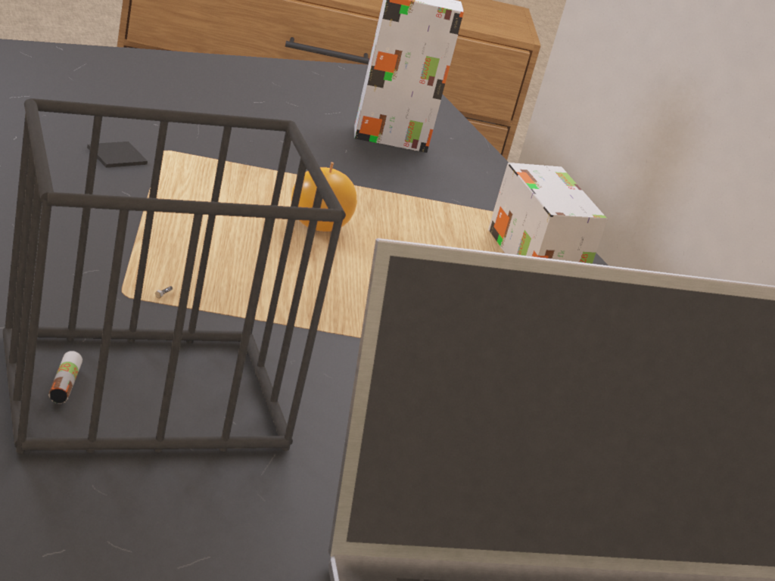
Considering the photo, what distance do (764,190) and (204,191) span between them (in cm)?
61.7

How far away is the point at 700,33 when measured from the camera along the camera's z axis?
1.54 meters

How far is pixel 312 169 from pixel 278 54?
1429mm

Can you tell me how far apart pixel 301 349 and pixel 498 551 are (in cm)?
28.1

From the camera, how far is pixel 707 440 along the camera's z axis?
0.91m

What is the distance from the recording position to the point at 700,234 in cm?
154.7

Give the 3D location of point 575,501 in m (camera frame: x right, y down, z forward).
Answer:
(0.129, 0.144, 0.896)

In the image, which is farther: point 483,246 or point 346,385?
point 483,246

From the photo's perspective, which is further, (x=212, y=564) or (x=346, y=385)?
(x=346, y=385)

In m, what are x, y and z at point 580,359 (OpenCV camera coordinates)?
(0.130, 0.046, 0.876)

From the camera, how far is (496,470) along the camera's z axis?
0.88 meters

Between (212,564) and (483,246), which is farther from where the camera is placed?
(483,246)

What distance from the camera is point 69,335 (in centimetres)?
102.2

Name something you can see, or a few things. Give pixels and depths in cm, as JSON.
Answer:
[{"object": "battery", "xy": [65, 377], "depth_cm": 96.0}, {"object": "box", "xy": [408, 72], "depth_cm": 146.2}]

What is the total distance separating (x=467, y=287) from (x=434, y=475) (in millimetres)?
128

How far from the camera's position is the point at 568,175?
4.380ft

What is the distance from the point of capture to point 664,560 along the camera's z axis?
922 millimetres

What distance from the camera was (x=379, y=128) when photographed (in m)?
1.49
